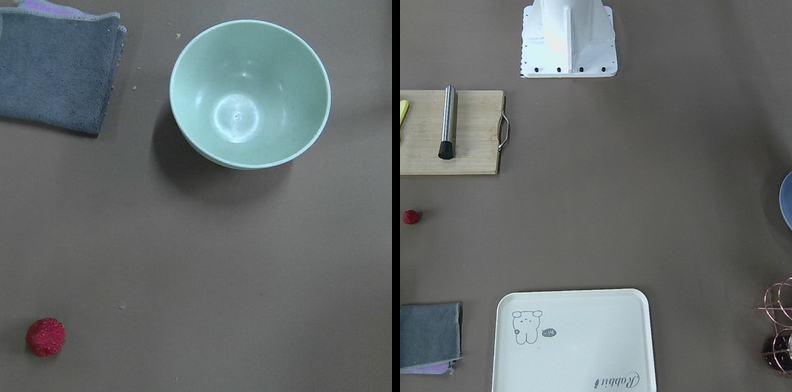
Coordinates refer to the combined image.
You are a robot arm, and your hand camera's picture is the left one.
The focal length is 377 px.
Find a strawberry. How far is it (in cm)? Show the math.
Pixel: (45, 336)
Edges: (26, 337), (65, 337)
Apparent size = 65 - 26 = 39 px
Actual size ≈ 3.3 cm
Distance from the camera = focal length * actual size / apparent size = 377 * 3.3 / 39 = 31.9 cm
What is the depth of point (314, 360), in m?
0.329
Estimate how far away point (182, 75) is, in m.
0.334
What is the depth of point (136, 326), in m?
0.336
